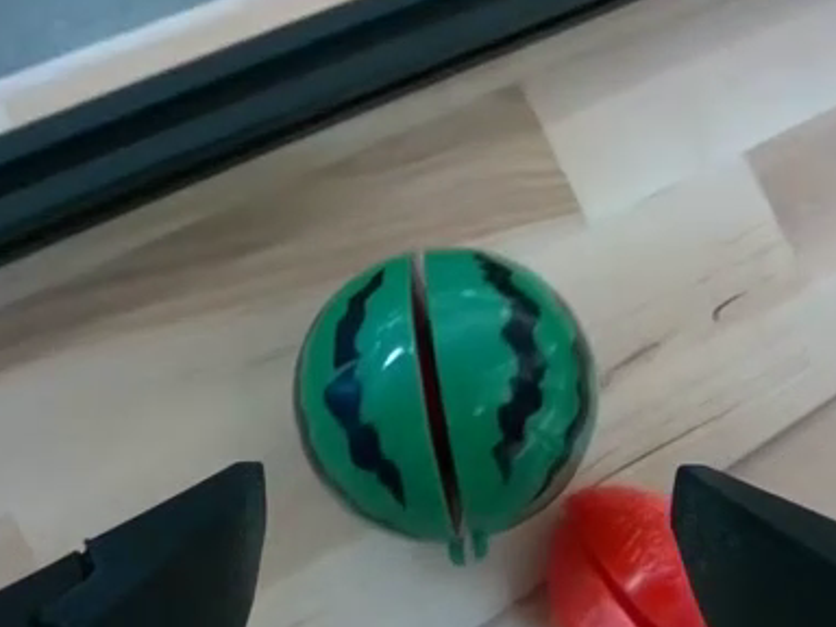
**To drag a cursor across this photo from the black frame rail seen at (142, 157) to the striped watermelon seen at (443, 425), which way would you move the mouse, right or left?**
right

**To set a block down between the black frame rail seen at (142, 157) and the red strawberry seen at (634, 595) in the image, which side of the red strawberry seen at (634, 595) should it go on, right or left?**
left

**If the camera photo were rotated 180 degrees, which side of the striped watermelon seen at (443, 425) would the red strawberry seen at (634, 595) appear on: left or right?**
left

